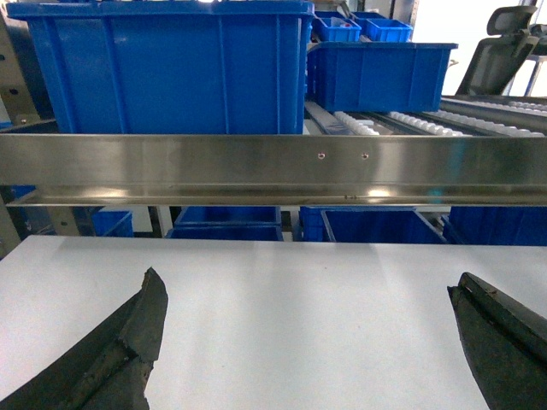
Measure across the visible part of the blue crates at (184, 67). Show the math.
Actual size ≈ 33.4 cm
Edges: (39, 67), (306, 67)
Apparent size = 306 - 39 = 267 px
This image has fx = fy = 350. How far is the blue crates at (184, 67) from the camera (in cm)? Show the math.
Distance = focal length * actual size / apparent size = 350 * 33.4 / 267 = 43.8 cm
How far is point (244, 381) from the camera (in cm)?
35.6
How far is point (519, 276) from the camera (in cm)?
50.9
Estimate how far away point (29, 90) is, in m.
0.539
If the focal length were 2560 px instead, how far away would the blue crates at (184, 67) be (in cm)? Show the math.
Distance = focal length * actual size / apparent size = 2560 * 33.4 / 267 = 320.2 cm
